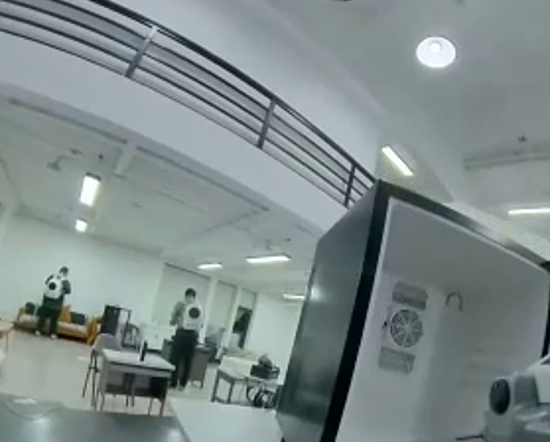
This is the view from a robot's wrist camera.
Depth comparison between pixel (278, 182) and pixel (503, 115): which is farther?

That would be pixel (503, 115).

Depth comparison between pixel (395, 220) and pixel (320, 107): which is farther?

That would be pixel (320, 107).

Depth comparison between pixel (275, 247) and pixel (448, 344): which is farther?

That would be pixel (275, 247).

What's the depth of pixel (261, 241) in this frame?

Its depth is about 16.9 feet.

